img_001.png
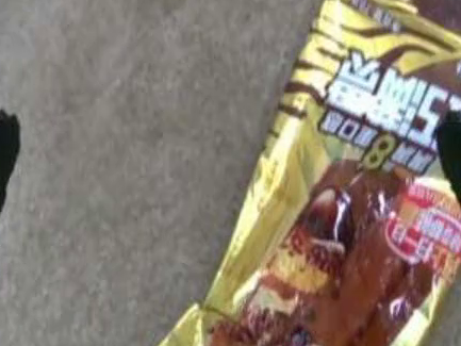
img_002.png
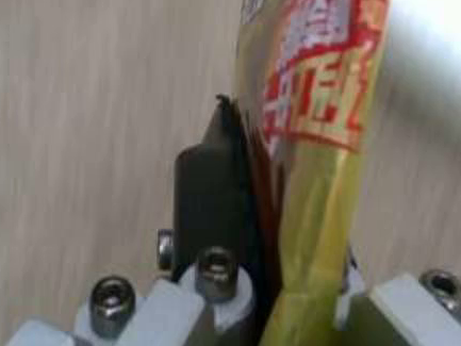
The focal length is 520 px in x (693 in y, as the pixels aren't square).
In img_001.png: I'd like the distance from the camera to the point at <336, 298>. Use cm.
17.7
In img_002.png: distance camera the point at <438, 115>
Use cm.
17.6
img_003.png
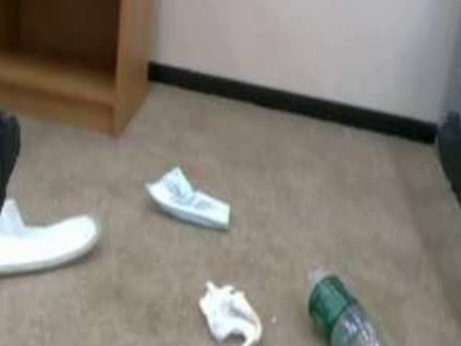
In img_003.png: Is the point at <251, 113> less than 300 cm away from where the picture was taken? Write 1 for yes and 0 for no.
1
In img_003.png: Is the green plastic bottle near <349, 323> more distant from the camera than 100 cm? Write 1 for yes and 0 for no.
0
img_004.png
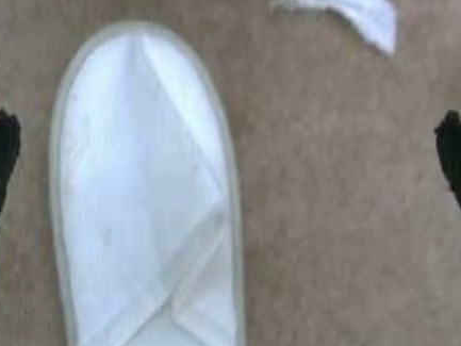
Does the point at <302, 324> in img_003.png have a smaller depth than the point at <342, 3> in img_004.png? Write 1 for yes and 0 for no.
0
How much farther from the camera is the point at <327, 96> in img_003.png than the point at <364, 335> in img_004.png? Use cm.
119.6
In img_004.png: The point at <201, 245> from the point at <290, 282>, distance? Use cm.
7.3
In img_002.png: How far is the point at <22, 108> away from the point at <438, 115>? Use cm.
14.9
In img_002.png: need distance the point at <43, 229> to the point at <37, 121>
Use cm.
3.4
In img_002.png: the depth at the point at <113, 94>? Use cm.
19.6
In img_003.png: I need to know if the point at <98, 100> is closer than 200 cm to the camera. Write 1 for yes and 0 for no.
1
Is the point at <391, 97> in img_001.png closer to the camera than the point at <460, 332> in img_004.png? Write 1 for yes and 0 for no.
1
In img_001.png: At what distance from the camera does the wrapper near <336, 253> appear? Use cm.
18.0
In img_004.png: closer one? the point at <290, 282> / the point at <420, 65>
point at <290, 282>
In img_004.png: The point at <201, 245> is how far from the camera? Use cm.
27.8
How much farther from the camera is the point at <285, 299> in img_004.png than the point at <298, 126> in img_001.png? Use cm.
13.2
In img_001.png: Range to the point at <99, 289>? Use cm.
21.8
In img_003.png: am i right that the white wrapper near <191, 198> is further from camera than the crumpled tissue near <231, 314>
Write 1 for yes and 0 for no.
1
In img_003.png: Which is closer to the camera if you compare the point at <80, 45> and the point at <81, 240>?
point at <81, 240>
